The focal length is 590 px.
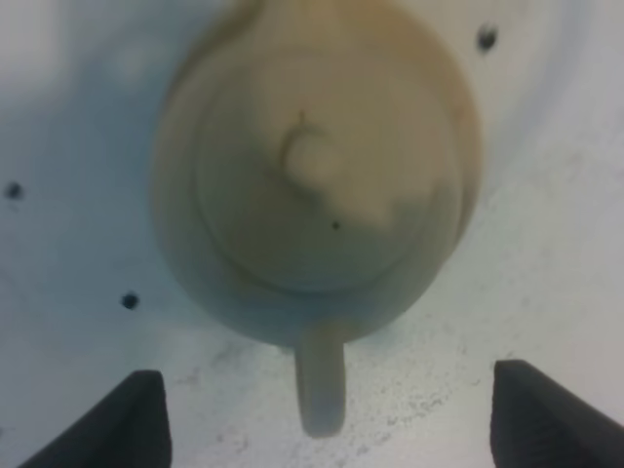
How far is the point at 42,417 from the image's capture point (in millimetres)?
202

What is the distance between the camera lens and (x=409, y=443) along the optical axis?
208 mm

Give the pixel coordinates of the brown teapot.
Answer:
[318,175]

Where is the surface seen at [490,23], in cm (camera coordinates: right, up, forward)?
(6.1, 7.0, 20.2)

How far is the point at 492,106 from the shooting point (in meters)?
0.20

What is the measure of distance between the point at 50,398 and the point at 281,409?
0.08m

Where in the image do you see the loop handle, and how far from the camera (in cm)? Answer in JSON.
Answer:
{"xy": [322, 386], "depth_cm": 20.2}

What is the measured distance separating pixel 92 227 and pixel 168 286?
32mm

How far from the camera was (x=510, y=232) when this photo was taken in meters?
0.21

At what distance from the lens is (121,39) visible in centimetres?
19.9

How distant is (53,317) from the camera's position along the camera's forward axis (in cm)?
20.2

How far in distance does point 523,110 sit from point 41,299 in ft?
0.57

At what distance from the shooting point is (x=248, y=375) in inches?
8.11

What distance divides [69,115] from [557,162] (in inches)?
6.54

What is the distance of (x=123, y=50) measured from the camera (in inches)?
7.87

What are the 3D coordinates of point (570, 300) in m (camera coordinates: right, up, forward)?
(0.090, -0.024, 0.208)
